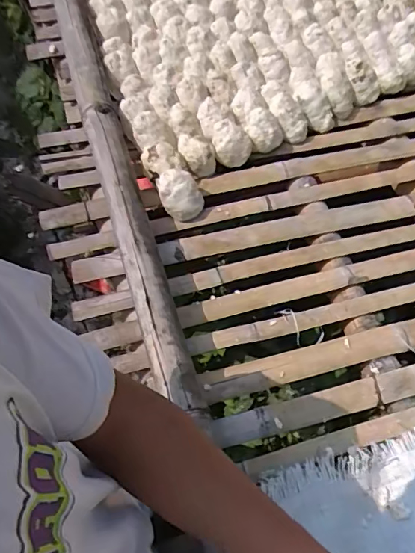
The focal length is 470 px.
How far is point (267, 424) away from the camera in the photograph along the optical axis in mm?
637

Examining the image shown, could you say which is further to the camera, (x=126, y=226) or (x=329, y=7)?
(x=329, y=7)

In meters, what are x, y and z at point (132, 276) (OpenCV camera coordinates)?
(-0.105, 0.001, 0.679)

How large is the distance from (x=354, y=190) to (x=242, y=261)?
0.875 ft

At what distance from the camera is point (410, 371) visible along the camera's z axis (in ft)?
2.19

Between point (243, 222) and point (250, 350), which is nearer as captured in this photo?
point (250, 350)

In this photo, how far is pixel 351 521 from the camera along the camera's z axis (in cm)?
55.6

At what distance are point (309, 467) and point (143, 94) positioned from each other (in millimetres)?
712

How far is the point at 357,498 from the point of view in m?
0.57

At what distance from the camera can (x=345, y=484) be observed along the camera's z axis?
0.57 meters

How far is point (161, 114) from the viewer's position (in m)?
0.90

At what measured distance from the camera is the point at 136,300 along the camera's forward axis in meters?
0.67

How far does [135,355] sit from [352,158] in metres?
0.56

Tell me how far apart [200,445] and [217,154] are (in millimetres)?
586

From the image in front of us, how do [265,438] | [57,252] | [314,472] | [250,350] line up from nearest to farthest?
[314,472], [265,438], [250,350], [57,252]

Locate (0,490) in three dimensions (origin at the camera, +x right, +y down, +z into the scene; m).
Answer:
(-0.094, 0.098, 0.216)

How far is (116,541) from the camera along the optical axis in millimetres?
345

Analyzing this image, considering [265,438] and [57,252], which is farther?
[57,252]

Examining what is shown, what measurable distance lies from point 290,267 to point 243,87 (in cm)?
38.4

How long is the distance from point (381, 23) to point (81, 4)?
633 mm

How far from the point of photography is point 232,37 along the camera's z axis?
37.98 inches

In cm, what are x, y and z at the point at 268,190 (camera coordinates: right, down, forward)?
(11.3, -15.5, 86.3)

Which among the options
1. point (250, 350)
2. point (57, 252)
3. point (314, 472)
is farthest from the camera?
point (57, 252)
